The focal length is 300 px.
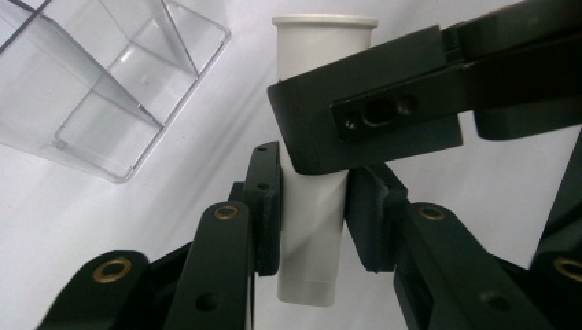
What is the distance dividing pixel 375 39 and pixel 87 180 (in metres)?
0.212

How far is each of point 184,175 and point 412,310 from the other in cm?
14.9

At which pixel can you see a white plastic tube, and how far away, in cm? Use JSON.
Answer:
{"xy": [312, 234], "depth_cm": 9.7}

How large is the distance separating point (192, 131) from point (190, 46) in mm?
63

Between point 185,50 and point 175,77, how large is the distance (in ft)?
0.115

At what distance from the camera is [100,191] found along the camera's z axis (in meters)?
0.178

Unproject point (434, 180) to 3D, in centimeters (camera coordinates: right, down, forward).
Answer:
(9.1, 1.0, 18.8)

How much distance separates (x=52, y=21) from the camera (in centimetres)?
9.4

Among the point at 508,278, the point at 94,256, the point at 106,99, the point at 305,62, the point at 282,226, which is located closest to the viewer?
the point at 508,278

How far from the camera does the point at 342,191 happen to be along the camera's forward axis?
0.095 meters

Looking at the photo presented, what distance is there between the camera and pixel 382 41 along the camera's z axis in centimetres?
21.2

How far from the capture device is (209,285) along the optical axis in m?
0.052

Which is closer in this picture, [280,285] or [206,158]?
[280,285]

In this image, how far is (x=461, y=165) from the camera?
0.628 ft

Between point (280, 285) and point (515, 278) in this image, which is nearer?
point (515, 278)

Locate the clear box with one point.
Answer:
(103,90)

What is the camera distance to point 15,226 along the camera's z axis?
0.171 meters

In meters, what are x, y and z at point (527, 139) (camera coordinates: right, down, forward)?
(0.159, -0.017, 0.198)

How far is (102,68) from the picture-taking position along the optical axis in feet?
0.397
